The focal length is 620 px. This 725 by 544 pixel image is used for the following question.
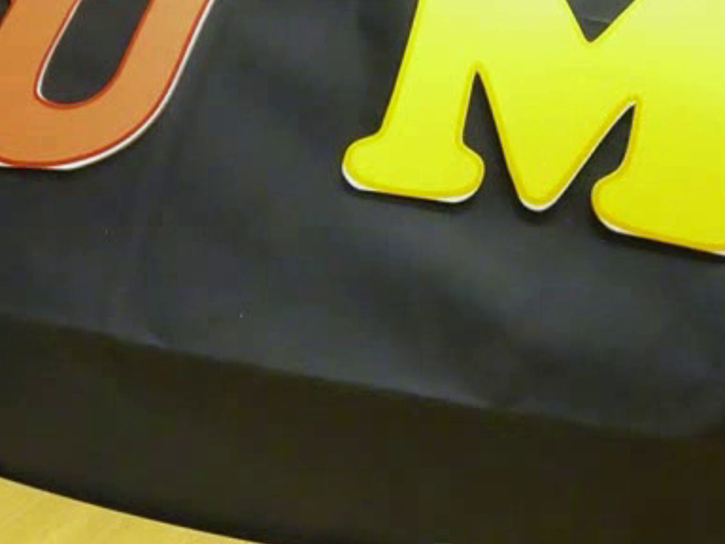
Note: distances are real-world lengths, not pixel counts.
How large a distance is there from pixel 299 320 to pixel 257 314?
32mm

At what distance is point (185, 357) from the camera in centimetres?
44.9

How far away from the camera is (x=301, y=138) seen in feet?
1.535

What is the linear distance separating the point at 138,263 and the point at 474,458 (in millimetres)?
315

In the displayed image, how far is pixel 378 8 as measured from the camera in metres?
0.472

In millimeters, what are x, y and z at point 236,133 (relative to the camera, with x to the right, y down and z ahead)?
(-103, -129, 472)

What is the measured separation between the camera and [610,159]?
17.23 inches

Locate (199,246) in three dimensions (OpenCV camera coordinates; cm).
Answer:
(-12.7, -2.5, 45.9)

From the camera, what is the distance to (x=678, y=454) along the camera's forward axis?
416 mm

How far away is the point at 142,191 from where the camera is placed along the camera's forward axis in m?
0.469

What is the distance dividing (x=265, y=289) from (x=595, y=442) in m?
0.287

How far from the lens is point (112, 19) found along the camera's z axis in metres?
0.501

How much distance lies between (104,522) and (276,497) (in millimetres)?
154

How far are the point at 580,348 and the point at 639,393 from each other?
0.064m

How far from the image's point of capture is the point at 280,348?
444mm

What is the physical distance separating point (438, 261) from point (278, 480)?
9.03 inches

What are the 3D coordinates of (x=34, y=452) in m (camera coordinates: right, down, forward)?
(-0.304, 0.164, 0.466)

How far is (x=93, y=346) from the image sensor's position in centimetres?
45.6
